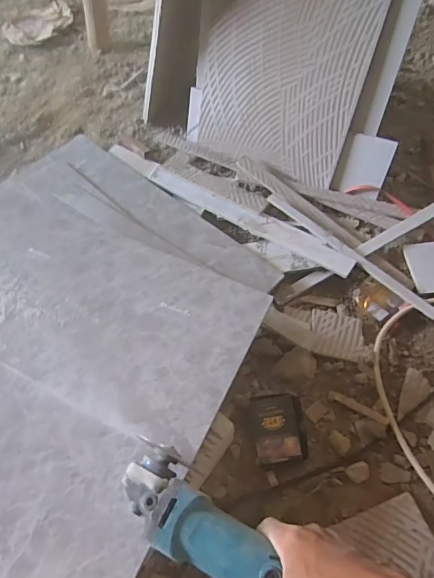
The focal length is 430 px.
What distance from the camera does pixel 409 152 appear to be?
37.69 inches

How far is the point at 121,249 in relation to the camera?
2.236 feet

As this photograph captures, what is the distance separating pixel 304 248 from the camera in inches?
31.33

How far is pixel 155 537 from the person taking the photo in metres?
0.416

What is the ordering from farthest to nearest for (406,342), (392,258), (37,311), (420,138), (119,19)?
1. (119,19)
2. (420,138)
3. (392,258)
4. (406,342)
5. (37,311)

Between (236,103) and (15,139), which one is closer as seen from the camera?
(236,103)

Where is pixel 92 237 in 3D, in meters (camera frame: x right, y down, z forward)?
(-0.201, -0.084, 0.696)

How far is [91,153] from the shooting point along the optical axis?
3.163ft

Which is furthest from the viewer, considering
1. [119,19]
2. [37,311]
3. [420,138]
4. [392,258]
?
[119,19]

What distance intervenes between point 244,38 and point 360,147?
301mm

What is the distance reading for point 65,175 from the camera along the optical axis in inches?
35.77

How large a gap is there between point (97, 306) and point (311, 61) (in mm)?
577

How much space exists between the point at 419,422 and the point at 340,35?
0.651 metres

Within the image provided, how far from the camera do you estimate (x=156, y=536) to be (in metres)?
0.417

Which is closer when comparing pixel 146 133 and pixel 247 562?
pixel 247 562

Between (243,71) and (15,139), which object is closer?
(243,71)

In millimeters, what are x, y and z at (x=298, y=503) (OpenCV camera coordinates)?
(111, 295, 593)

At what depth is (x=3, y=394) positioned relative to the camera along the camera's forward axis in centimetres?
57.0

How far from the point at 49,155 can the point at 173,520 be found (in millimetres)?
824

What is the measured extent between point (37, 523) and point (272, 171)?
74.6 cm

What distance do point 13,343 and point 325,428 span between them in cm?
47.2

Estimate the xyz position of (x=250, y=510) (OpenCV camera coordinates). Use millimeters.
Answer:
(45, 293, 571)

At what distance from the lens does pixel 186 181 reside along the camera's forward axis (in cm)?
89.2
